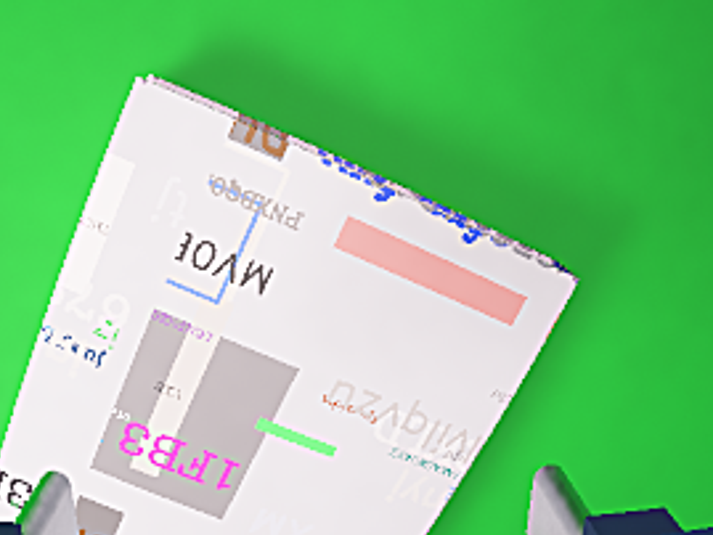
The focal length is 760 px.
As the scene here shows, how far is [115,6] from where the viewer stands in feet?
0.710

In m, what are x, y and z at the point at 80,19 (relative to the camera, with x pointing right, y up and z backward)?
(-0.084, 0.077, -0.216)

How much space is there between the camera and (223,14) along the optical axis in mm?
221

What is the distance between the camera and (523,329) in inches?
9.34

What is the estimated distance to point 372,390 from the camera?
0.782 ft

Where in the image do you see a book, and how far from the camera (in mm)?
(266, 348), 231 mm

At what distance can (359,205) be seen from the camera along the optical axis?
0.221 meters

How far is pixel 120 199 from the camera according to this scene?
213 mm

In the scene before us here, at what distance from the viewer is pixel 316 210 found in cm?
22.0

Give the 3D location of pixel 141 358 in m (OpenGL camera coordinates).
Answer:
(-0.066, -0.029, -0.228)

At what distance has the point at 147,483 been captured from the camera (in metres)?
0.241
